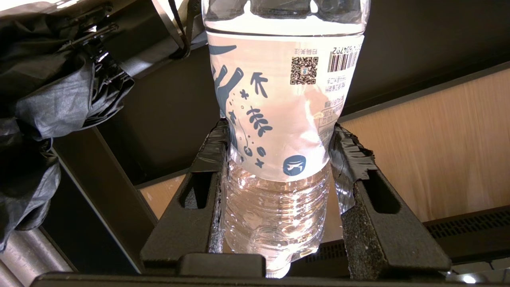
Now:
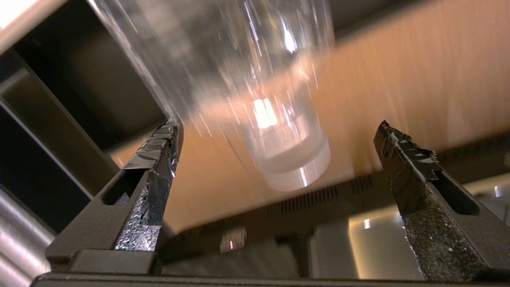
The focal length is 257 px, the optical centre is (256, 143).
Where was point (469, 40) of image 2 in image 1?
[491, 119]
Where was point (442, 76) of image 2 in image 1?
[465, 147]
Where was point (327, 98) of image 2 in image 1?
hidden
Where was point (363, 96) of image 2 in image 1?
[390, 158]
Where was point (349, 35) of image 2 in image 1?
[383, 104]
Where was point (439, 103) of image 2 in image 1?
[460, 171]
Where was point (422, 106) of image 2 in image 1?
[445, 172]
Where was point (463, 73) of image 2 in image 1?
[485, 147]
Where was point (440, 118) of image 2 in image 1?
[461, 185]
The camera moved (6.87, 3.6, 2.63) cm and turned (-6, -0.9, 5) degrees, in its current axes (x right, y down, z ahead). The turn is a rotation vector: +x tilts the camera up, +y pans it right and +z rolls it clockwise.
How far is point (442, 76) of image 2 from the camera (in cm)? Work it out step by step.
In image 1: (465, 147)
Lens distortion: small
Without the rotation = (465, 147) rotated by (6, 0.9, -5) degrees = (472, 101)
Disparity in x = 472 - 442 = 30 px
Pixels from centre = 472 - 256 = 216 px
Depth = (focal length · move right - pixels from centre · move ahead) / disparity = (257 · 6.87 - 216 · 2.63) / 30 = (1765.59 - 568.08) / 30 = 1197.51 / 30 = 39.9 cm
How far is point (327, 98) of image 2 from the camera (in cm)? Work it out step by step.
In image 1: hidden, so can't triangulate
Estimated depth ≈ 42.5 cm
